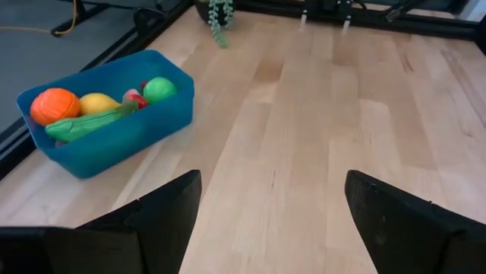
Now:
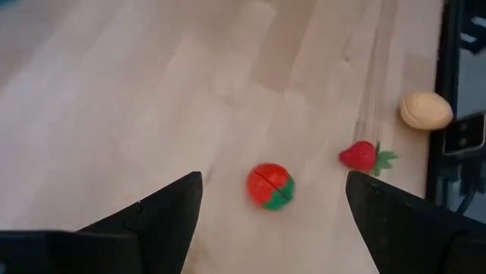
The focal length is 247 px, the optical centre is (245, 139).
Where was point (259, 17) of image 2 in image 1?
[378, 113]
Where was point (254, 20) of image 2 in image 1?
[376, 115]
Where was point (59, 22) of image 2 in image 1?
[227, 137]
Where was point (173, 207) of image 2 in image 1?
on the gripper
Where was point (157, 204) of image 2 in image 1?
on the gripper
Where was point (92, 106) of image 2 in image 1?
[285, 204]
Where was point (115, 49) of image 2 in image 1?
[281, 152]
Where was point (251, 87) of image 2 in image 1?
[408, 168]
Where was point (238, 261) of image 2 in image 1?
out of view
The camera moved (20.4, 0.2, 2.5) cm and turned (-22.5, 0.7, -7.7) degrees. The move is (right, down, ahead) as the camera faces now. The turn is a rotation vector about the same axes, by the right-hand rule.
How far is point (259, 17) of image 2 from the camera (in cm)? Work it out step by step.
Same point in image 1: (378, 113)
Lens distortion: small
Without the rotation = (378, 113) rotated by (22.5, -0.7, 7.7) degrees = (398, 27)
Parallax in x = 398 - 259 = 139 px
Pixels from centre = 398 - 245 = 153 px
Depth = (focal length × move right - pixels from centre × move ahead) / parallax = (247 × 20.4 - 153 × 2.5) / 139 = (5038.8 - 382.5) / 139 = 4656.3 / 139 = 33.5 cm
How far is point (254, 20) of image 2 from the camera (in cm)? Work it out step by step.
Same point in image 1: (376, 115)
Lens distortion: small
Without the rotation = (376, 115) rotated by (22.5, -0.7, 7.7) degrees = (396, 29)
Parallax in x = 396 - 254 = 142 px
Pixels from centre = 396 - 245 = 151 px
Depth = (focal length × move right - pixels from centre × move ahead) / parallax = (247 × 20.4 - 151 × 2.5) / 142 = (5038.8 - 377.5) / 142 = 4661.3 / 142 = 32.8 cm
